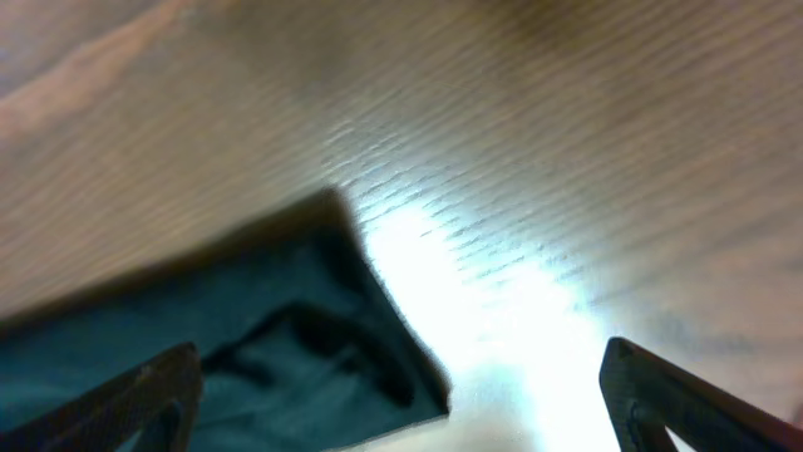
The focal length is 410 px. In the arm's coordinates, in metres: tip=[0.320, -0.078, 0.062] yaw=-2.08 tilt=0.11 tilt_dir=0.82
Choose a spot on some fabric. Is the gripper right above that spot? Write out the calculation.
Fabric: pixel (321, 381)
Going straight down, the gripper lands at: (418, 240)
Error right in the image ≈ -0.046 m
Error up in the image ≈ -0.082 m
Image right, in the arm's axes = (cos(yaw), sin(yaw)) = (cos(-2.08), sin(-2.08)) = (-0.487, -0.873)
Image up, in the arm's axes = (-sin(yaw), cos(yaw)) = (0.873, -0.487)
Move = error right × image right + error up × image up = -0.046 × (-0.487, -0.873) + (-0.082) × (0.873, -0.487) = (-0.049, 0.080) m
New position = tip + move = (0.320, -0.078) + (-0.049, 0.080) = (0.271, 0.002) m
Distance to move = √((-0.049)² + 0.080²) = 0.094 m
Lined up (within 0.02 m)? 0.094 ≥ 0.02, so no
